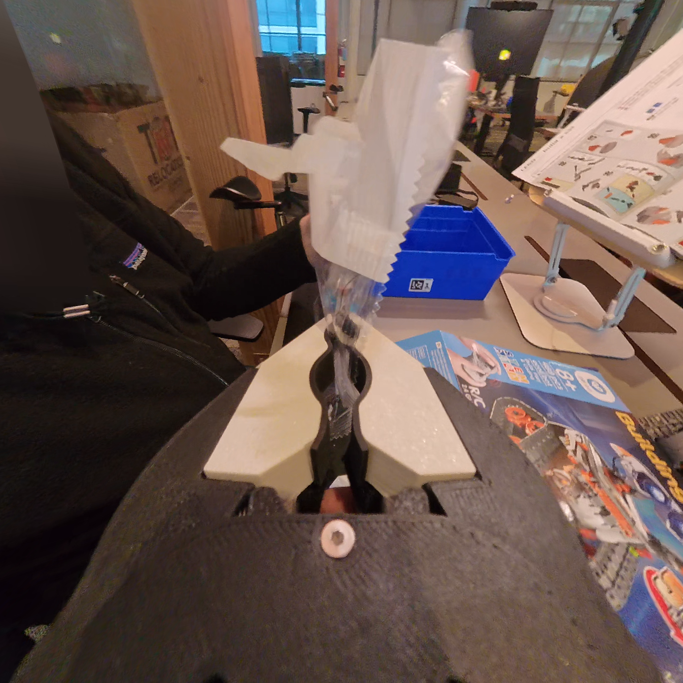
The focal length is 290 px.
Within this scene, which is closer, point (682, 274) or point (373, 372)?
point (373, 372)

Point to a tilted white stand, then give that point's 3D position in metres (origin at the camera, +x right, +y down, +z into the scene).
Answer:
(569,318), at (0.402, -0.041, 0.506)

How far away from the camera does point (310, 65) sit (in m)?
4.88

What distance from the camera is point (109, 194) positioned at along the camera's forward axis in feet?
1.09

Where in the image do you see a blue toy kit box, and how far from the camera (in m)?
[554,425], 0.261 m

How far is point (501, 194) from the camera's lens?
1.03m

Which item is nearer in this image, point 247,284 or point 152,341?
point 152,341

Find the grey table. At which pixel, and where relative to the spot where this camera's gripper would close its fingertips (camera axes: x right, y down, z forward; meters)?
[443,318], offset (0.182, -0.027, 0.360)

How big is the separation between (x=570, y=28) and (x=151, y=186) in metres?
7.19

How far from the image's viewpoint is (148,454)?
0.925ft

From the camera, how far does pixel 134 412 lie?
27.7 cm

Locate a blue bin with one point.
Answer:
[451,251]

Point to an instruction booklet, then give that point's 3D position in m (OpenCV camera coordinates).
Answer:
(609,148), at (0.409, -0.295, 0.437)

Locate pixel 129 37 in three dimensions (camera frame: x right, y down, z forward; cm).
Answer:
(-204.2, -292.2, 275.8)

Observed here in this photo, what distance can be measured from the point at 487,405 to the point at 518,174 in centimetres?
52.3

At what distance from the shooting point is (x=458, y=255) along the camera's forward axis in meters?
0.47

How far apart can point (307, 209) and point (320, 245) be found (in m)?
2.54

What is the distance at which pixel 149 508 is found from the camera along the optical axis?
2.24 inches

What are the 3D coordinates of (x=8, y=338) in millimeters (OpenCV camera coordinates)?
(-247, -2, 212)

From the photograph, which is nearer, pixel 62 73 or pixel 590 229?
pixel 590 229

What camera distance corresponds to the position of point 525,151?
229.1 cm

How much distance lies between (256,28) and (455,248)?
638.3 centimetres
